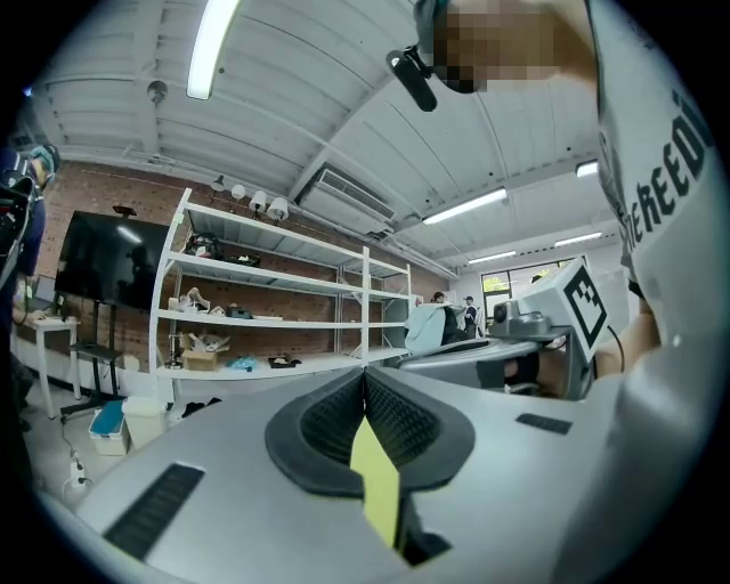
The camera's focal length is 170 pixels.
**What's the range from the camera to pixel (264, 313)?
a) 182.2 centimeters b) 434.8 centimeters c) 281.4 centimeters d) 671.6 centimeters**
a

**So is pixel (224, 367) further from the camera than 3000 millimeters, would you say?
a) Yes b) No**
b

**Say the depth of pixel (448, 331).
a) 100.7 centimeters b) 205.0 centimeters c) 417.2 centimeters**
a

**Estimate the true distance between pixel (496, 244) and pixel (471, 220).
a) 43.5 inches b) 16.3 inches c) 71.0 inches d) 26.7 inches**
a

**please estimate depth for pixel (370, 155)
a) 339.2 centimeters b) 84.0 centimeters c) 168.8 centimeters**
c

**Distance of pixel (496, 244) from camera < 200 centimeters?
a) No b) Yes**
a

